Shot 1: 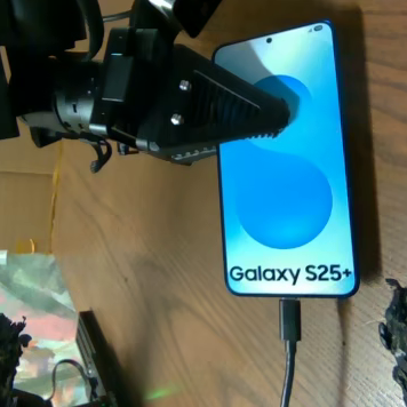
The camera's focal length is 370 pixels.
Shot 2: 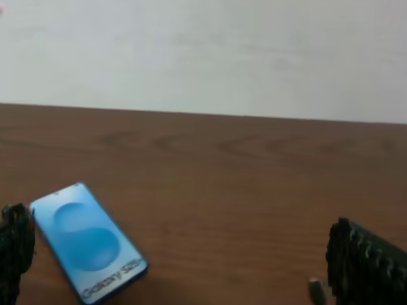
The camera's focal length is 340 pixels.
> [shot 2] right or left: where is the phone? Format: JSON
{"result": "left"}
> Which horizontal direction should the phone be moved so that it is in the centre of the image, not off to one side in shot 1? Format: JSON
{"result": "left"}
